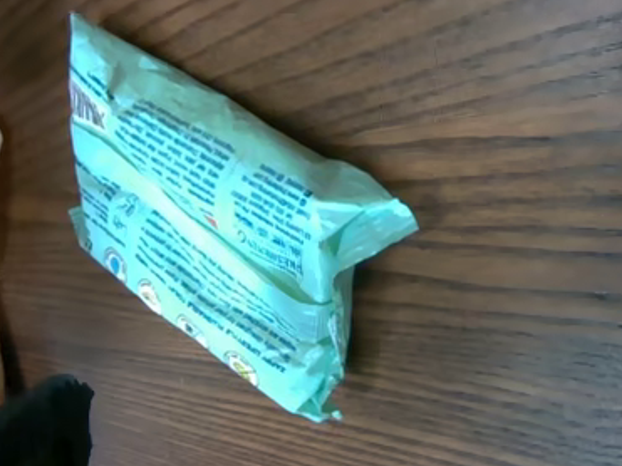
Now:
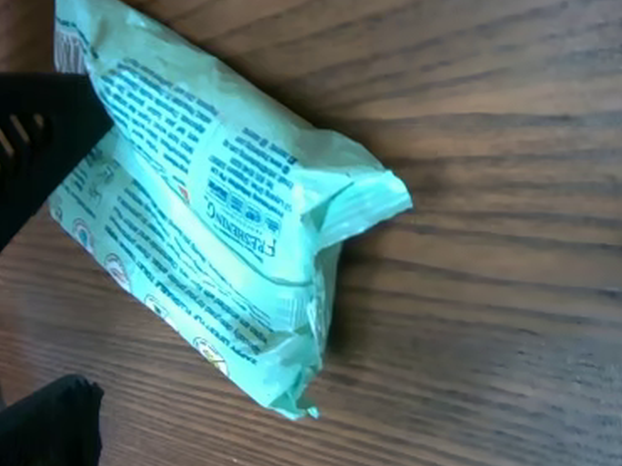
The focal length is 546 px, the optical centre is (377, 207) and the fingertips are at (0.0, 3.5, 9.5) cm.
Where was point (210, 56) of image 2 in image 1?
[220, 94]
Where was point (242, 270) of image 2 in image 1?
[268, 287]
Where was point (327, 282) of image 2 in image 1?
[345, 299]
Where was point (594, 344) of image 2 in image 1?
[586, 343]
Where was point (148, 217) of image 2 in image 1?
[172, 243]
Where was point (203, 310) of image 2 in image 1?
[234, 325]
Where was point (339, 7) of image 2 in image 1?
[335, 45]
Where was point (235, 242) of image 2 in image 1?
[266, 262]
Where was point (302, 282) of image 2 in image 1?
[323, 301]
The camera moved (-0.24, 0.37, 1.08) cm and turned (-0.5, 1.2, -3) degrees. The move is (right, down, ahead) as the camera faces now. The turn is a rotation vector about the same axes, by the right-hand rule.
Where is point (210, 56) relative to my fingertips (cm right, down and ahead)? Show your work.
Match in image 1: (220, 94)
Lens distortion: small
Corrected for the turn = (220, 94) rotated by (0.5, -1.2, 3) degrees = (214, 80)
Disparity in y = 80 − 56 = 24 px
Pixels from centre = 80 − 207 = -127 px
Depth = (focal length × move down − pixels from centre × move ahead) ÷ disparity = (546 × 0.37 − (-127) × 1.08) ÷ 24 = (202.02 − (-137.16)) ÷ 24 = 339.18 ÷ 24 = 14.1 cm
Right of the camera = (x − centre x) × depth ÷ focal length = (210 − 377) × 14.1 ÷ 546 = -4.3 cm
Down from the camera = (y − centre y) × depth ÷ focal length = (56 − 207) × 14.1 ÷ 546 = -3.9 cm
Offset = (right, down, depth) − fingertips = (-4.3, -3.9, 14.1) − (0.0, 3.5, 9.5) = (-4.3, -7.4, 4.6) cm
Between the fingers? no
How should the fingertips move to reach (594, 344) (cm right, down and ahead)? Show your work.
Match in image 1: (586, 343)
Lens distortion: small
Corrected for the turn = (586, 343) rotated by (0.5, -1.2, 3) degrees = (565, 347)
Disparity in x = 565 − 594 = -29 px
Pixels from centre = 565 − 377 = 188 px
Depth = (focal length × move right − pixels from centre × move ahead) ÷ disparity = (546 × (-0.24) − 188 × 1.08) ÷ (-29) = (-131.04 − 203.04) ÷ (-29) = -334.08 ÷ (-29) = 11.5 cm
Right of the camera = (x − centre x) × depth ÷ focal length = (594 − 377) × 11.5 ÷ 546 = 4.6 cm
Down from the camera = (y − centre y) × depth ÷ focal length = (344 − 207) × 11.5 ÷ 546 = 2.9 cm
Offset = (right, down, depth) − fingertips = (4.6, 2.9, 11.5) − (0.0, 3.5, 9.5) = (4.6, -0.6, 2.0) cm
Between the fingers? no
